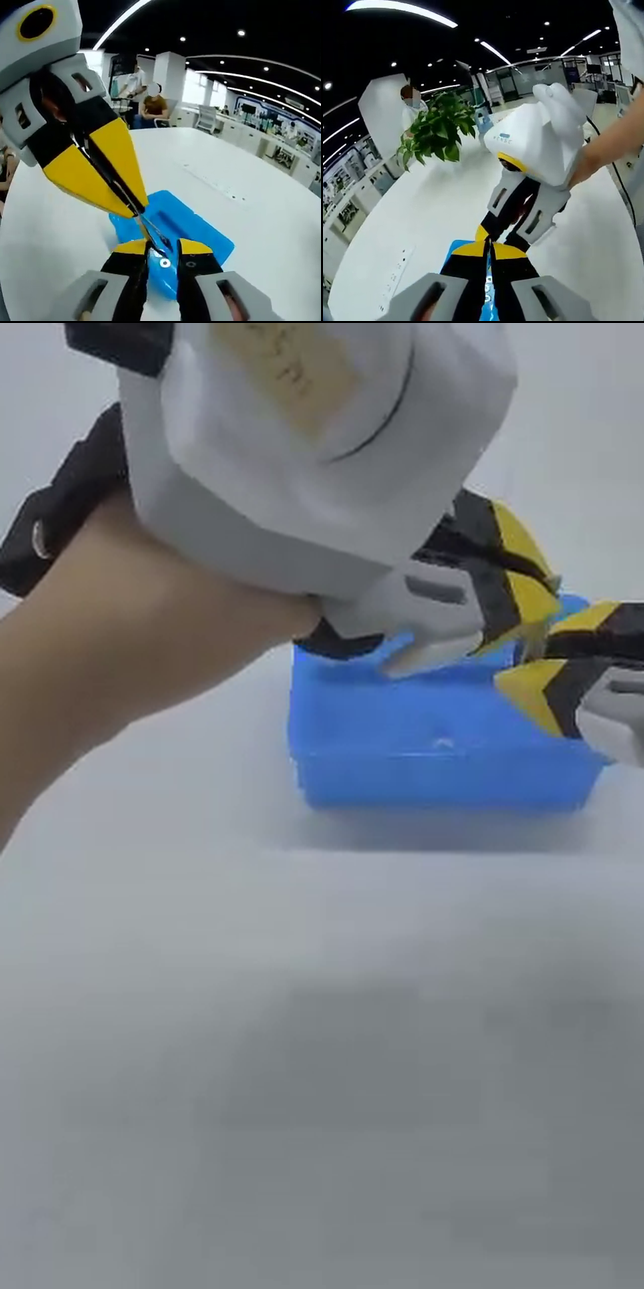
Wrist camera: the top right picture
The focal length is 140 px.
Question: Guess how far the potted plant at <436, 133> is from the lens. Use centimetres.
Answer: about 47.7 centimetres

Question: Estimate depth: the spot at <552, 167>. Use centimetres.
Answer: about 8.6 centimetres

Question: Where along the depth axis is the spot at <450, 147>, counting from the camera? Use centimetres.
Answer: about 54.1 centimetres

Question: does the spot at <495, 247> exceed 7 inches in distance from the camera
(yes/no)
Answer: no

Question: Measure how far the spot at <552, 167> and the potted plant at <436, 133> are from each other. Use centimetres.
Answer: about 45.6 centimetres

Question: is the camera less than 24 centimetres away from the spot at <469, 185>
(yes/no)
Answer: no

